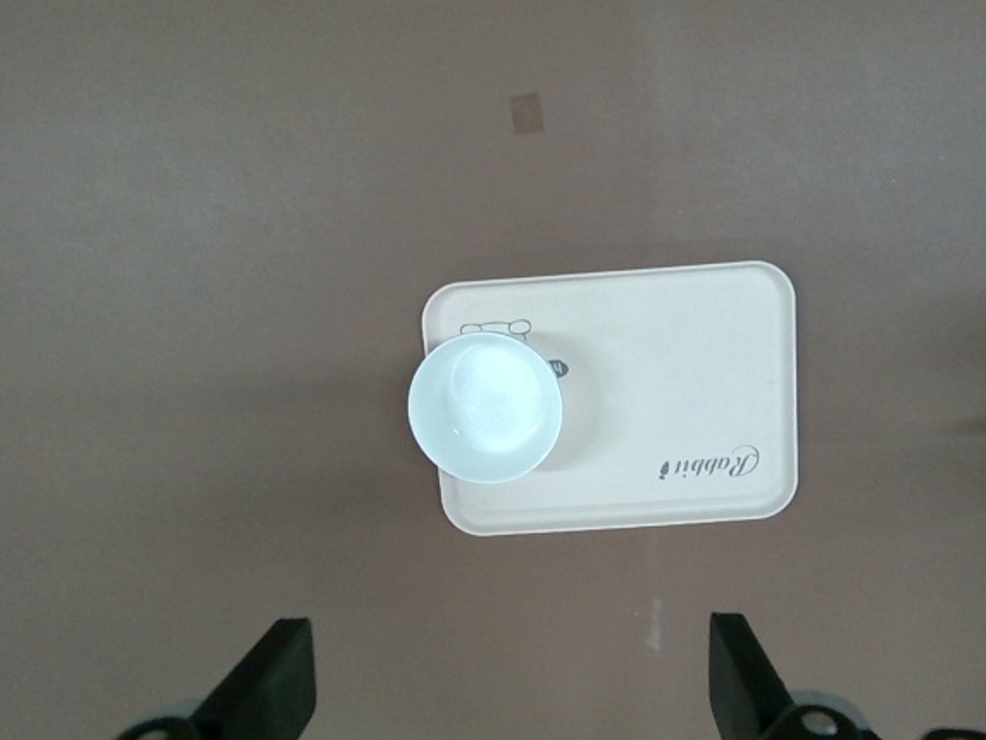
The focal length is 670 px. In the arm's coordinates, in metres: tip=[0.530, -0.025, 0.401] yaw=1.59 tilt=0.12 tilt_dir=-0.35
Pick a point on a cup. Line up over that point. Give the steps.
Cup: at (485, 409)
Spot straight below the gripper: (565, 353)
Error right in the image ≈ -0.067 m
Error up in the image ≈ -0.043 m
Image right, in the arm's axes = (cos(yaw), sin(yaw)) = (cos(1.59), sin(1.59)) = (-0.019, 1.000)
Image up, in the arm's axes = (-sin(yaw), cos(yaw)) = (-1.000, -0.019)
Move = error right * image right + error up * image up = -0.067 * (-0.019, 1.000) + (-0.043) * (-1.000, -0.019) = (0.044, -0.066) m
New position = tip + move = (0.530, -0.025) + (0.044, -0.066) = (0.574, -0.091) m
Distance to move = sqrt(0.044^2 + (-0.066)^2) = 0.079 m
Lined up before the move (within 0.02 m)? 0.079 >= 0.02, so no
